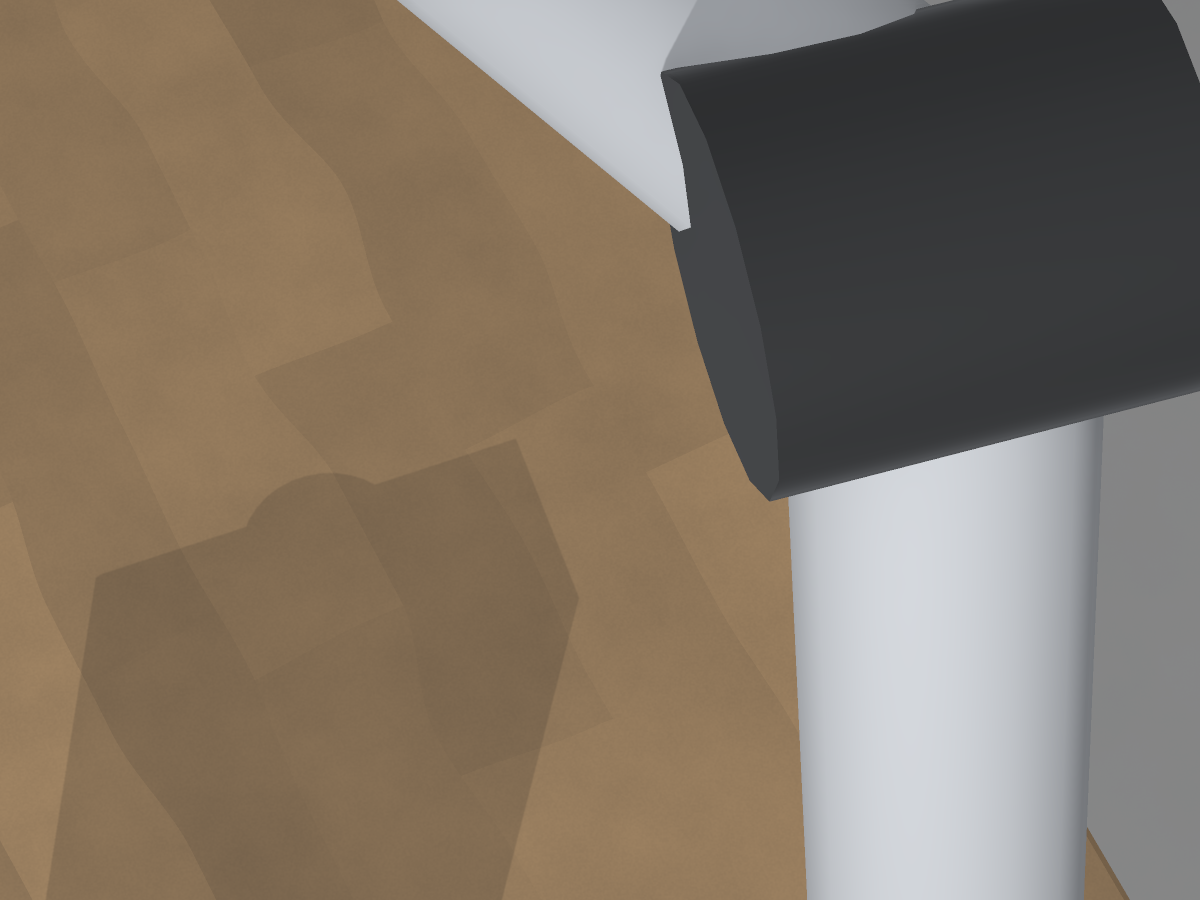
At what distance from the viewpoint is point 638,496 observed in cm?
127.6

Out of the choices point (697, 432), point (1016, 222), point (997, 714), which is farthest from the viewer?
point (697, 432)

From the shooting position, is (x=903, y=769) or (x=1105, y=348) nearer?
(x=1105, y=348)

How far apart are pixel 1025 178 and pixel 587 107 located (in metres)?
0.079

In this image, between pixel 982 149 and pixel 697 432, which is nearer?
pixel 982 149

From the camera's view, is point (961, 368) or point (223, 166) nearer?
point (961, 368)

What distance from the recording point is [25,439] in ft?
4.212

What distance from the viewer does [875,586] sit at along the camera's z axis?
751mm

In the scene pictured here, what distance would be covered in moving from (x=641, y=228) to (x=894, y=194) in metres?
0.633

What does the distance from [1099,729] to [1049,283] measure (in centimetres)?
158.6

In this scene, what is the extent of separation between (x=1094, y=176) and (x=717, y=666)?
1.897 feet

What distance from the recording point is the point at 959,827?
0.803 metres

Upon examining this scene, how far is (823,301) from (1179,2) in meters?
1.790

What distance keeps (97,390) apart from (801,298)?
2.081 ft

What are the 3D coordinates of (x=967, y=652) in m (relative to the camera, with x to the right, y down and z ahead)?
(0.061, 0.034, 0.762)

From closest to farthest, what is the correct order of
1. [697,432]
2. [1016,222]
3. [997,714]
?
[1016,222] → [997,714] → [697,432]

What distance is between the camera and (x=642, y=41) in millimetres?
715

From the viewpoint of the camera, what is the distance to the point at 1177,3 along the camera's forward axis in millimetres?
2436

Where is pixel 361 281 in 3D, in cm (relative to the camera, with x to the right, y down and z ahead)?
(-6.8, -4.8, 130.6)

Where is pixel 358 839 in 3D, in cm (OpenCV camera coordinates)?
(-6.5, 10.4, 123.1)

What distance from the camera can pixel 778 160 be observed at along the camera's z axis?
26.91 inches

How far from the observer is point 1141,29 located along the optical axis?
0.693 metres

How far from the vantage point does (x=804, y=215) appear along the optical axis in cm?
68.0
